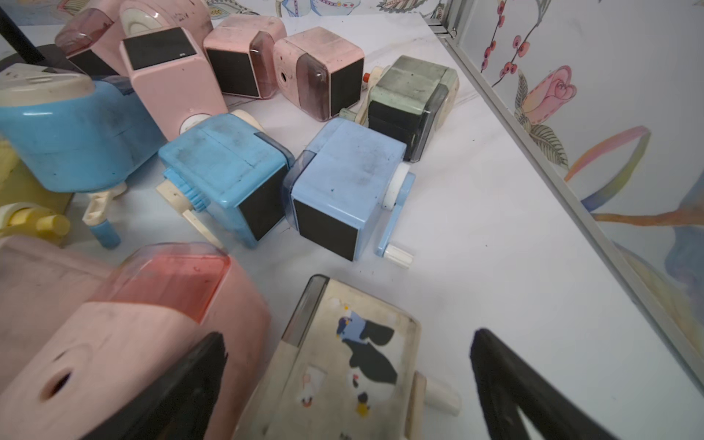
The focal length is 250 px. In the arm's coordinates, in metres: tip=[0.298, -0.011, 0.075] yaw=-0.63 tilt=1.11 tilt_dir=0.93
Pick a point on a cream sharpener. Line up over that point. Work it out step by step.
Cream sharpener: at (343, 362)
Spot straight below the gripper: (344, 358)
Gap right in the picture ≈ 0.000 m
Gap up in the picture ≈ -0.001 m
Picture right, in the arm's axes = (cos(yaw), sin(yaw)) = (cos(-0.63), sin(-0.63)) = (0.808, -0.589)
Picture up, in the arm's axes = (-sin(yaw), cos(yaw)) = (0.589, 0.808)
Move = gap right × picture right + gap up × picture up = 0.000 × (0.808, -0.589) + (-0.001) × (0.589, 0.808) = (-0.001, -0.001) m
New position = tip + move = (0.298, -0.011) + (-0.001, -0.001) = (0.297, -0.012) m
Distance to move = √((-0.001)² + (-0.001)²) = 0.001 m
Lined up before the move (within 0.02 m)? 0.001 < 0.02, so yes
